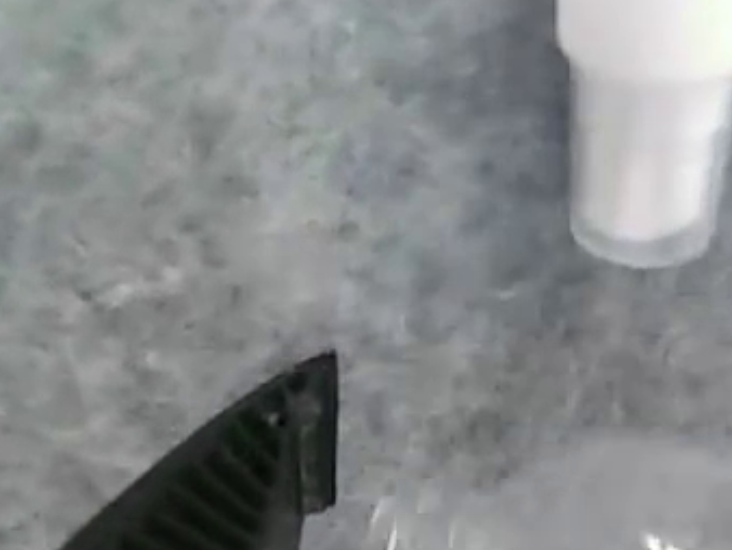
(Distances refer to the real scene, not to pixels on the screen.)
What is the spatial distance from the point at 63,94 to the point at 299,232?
0.033 meters

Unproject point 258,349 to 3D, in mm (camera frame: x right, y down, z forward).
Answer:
(-14, 10, 133)

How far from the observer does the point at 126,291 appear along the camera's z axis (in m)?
0.125

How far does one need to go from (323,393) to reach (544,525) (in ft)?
0.168

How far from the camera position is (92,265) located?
123 mm

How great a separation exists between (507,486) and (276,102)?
0.240ft

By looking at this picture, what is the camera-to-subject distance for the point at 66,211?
0.119m

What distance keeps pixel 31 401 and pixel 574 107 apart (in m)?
0.078

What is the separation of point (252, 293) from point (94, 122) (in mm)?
30

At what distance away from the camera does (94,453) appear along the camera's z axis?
0.134 meters

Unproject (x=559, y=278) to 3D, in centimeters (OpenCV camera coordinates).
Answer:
(2.8, 0.1, 14.0)

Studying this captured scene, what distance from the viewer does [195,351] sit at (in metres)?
0.131

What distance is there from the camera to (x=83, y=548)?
0.097m

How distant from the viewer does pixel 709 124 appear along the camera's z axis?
0.374 feet

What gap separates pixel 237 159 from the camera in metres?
0.121

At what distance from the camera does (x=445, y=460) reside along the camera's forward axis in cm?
15.0

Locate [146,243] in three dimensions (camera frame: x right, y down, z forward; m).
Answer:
(-0.027, -0.004, 0.123)
